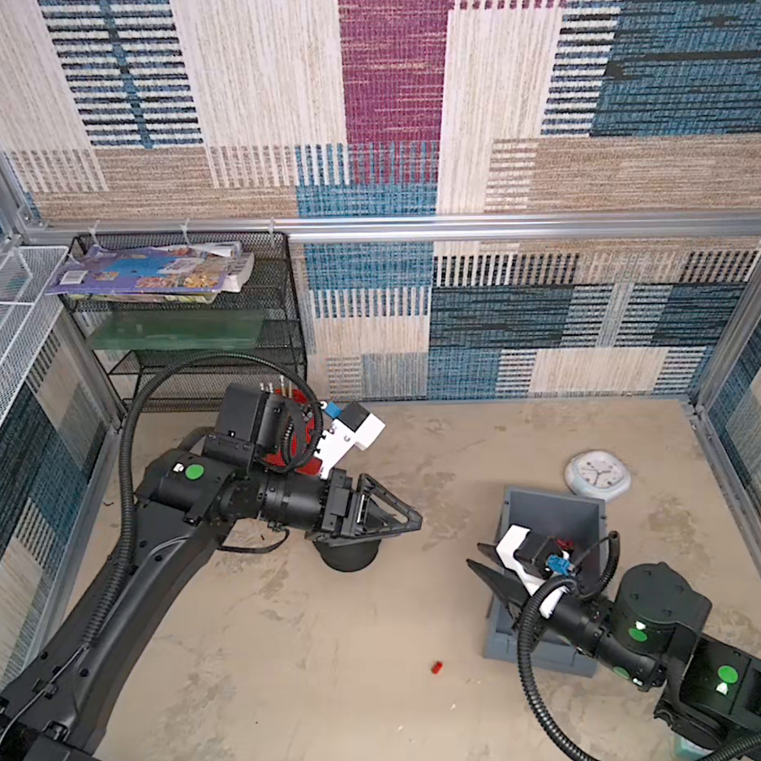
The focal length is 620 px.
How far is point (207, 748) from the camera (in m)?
0.83
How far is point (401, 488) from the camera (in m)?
1.11
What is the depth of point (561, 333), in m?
1.16
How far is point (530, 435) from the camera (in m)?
1.19
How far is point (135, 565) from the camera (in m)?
0.47
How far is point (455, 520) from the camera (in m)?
1.06
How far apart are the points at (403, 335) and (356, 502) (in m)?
0.63
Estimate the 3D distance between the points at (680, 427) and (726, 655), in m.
0.77
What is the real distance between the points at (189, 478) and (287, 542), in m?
0.13
